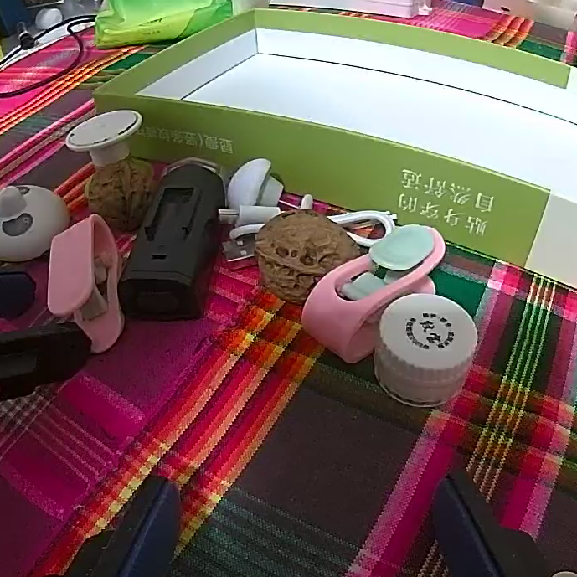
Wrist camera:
[request] If x increases rightward in the image, is the image x of the pink clip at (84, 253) minus the image x of the white lid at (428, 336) positive or negative?
[reply] negative
[request] Counting the pink clip and the white lid, how many lie further left in the image than the white lid: none or one?
[reply] one
[request] If the two vertical halves of the frame changed places, would the part of the shallow green-and-white box at (512, 151) be found to the left of the centre line?
[reply] yes
